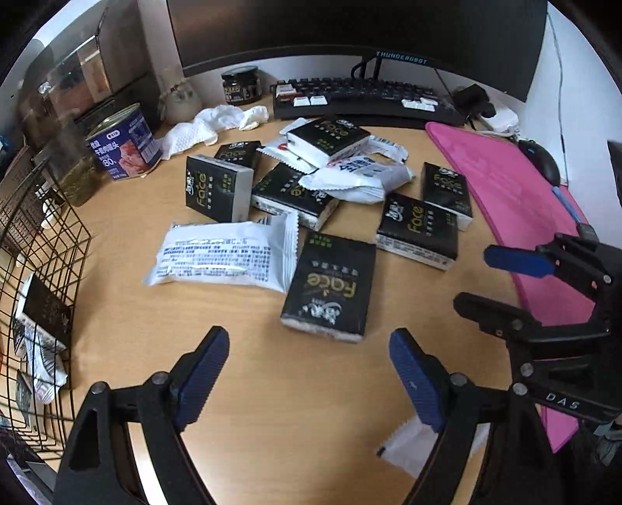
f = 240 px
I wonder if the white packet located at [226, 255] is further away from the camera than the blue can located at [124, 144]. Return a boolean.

False

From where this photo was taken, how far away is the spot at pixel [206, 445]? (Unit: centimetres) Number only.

10.4

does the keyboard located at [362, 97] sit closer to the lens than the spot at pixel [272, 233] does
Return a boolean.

False

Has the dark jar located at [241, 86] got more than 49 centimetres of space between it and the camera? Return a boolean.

False

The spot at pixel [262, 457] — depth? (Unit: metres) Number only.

0.103

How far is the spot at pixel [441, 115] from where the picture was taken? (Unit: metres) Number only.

0.278

